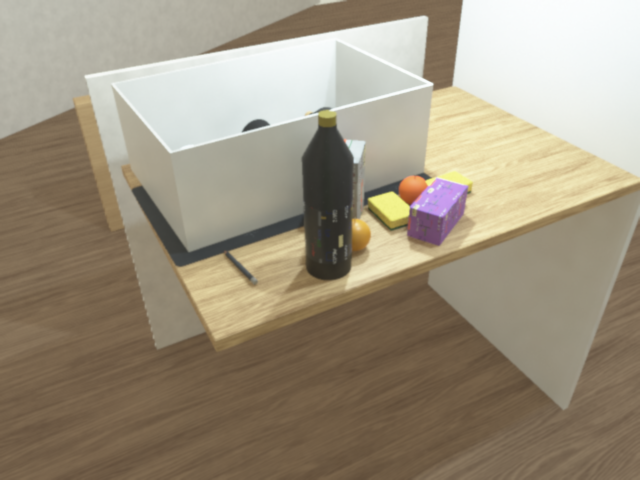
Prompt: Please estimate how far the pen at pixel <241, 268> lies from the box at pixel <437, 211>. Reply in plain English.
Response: The real-world distance between the pen at pixel <241, 268> and the box at pixel <437, 211> is approximately 0.40 m.

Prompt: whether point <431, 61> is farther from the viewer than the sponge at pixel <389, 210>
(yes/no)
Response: Yes.

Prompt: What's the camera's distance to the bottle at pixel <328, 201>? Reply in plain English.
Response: The photo places the bottle at pixel <328, 201> at a depth of 0.96 m.

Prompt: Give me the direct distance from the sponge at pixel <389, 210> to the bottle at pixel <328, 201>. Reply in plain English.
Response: The bottle at pixel <328, 201> lies at a distance from the sponge at pixel <389, 210> of about 0.28 m.

